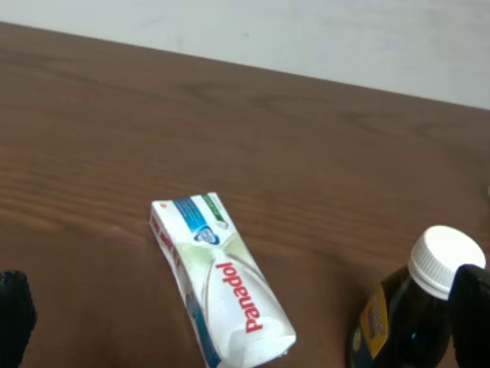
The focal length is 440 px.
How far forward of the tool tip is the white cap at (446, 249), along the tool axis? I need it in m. 0.091 m
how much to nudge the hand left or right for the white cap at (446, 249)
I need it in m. 0.101 m right
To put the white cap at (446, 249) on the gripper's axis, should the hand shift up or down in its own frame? down
